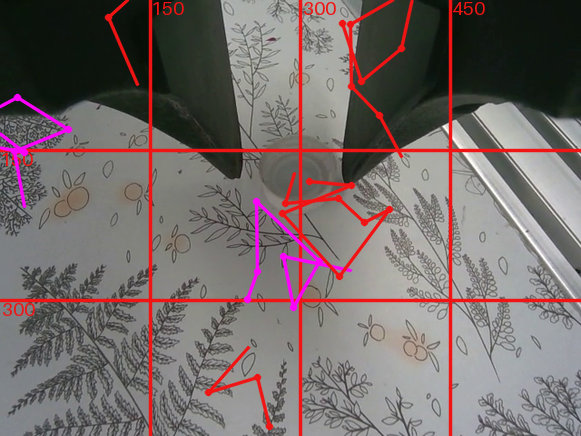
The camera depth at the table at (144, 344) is 132 mm.
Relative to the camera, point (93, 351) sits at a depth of 132 mm.
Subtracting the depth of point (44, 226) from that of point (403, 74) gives -79 mm.
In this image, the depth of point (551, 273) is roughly 140 mm.
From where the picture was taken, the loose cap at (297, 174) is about 156 mm away.
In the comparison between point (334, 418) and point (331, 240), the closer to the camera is point (334, 418).
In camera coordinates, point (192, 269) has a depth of 142 mm.
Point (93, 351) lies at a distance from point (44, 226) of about 58 mm.
